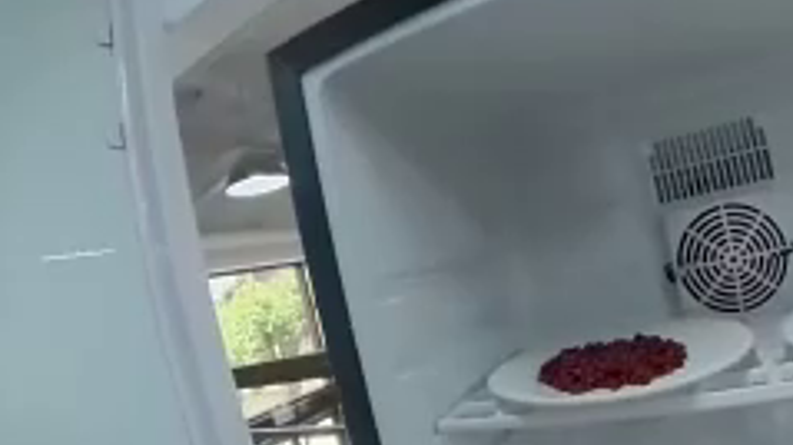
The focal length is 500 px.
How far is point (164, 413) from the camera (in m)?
1.289
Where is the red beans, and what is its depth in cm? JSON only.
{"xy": [615, 366], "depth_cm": 26.6}
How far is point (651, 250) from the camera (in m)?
0.373
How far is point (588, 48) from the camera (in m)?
0.255
